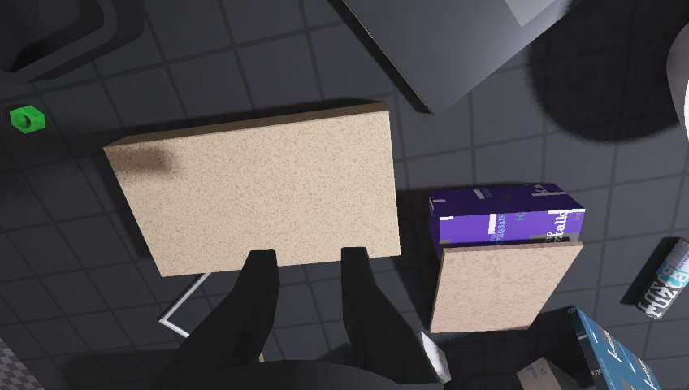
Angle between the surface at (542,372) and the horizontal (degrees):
90 deg
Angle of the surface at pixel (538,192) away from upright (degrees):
0 deg
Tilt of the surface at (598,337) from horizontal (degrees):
76 deg
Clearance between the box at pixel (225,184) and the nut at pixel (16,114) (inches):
2.3 in
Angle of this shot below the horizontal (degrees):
64 deg
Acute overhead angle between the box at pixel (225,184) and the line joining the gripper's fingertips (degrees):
7 deg
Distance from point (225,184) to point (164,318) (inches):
6.7 in
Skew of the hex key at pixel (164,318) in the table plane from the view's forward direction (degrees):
38 deg
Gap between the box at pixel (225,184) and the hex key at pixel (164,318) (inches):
0.5 in
